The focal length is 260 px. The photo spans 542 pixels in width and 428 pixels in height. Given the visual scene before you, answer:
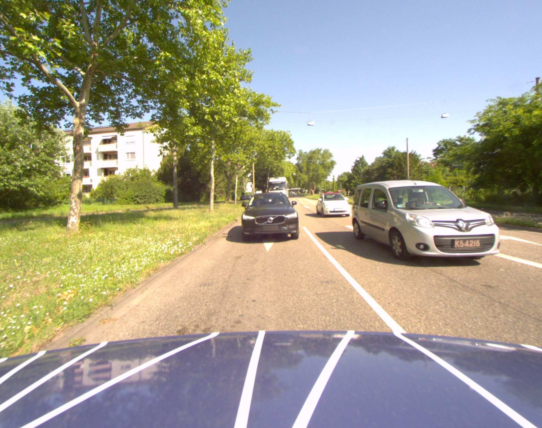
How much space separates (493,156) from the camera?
21035 millimetres

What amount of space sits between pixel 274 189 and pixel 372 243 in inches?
1114

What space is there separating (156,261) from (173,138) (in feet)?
37.9

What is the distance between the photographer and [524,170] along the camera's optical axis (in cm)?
1858

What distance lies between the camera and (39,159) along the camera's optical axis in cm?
2034

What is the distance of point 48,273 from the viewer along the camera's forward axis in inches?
210

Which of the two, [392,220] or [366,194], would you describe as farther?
[366,194]

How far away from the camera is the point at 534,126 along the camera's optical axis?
60.2 feet

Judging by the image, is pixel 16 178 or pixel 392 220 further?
pixel 16 178

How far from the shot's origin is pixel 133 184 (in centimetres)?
3381

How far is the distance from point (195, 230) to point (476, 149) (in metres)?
22.9

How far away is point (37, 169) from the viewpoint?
20928 mm

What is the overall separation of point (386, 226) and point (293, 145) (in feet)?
98.0

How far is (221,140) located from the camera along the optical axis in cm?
2120

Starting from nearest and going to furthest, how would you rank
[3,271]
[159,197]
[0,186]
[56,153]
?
[3,271] < [0,186] < [56,153] < [159,197]

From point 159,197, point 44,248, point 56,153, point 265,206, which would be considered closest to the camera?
point 44,248

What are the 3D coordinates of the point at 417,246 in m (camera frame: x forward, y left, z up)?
(5.40, -2.92, -0.64)

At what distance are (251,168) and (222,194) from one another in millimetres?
16909

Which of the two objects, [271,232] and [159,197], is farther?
[159,197]

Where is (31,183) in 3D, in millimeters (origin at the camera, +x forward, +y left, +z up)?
(20022, 18877, 2416)

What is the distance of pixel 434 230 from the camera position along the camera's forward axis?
215 inches

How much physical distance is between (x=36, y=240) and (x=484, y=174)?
28798mm

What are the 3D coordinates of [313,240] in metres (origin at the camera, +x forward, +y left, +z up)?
(9.43, -1.49, -0.91)
